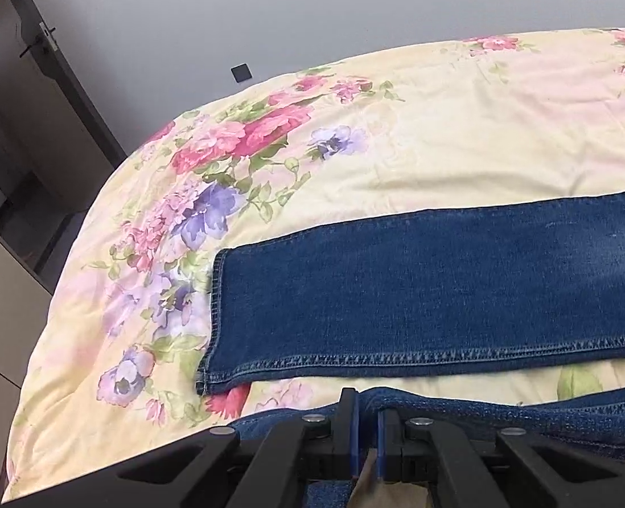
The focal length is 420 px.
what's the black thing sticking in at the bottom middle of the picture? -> a robot gripper
How much distance separates the camera from the point at <589, 322> (metres)? Leave out the unit. -> 0.293
Work out how far the point at <330, 459> is from the camera's viewpoint. (in metres) Leave out the unit. -> 0.093
Estimate the distance from the camera to the floral bedspread at <482, 119>. (in metres) Leave out the unit. -> 0.518
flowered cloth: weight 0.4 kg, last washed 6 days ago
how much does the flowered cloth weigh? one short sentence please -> the flowered cloth weighs 0.4 kg.
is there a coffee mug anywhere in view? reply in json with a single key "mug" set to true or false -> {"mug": false}
is the point at <451, 3> closer than 3 meters to the camera
Reply YES or NO. -> YES.
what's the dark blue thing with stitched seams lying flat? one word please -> jeans
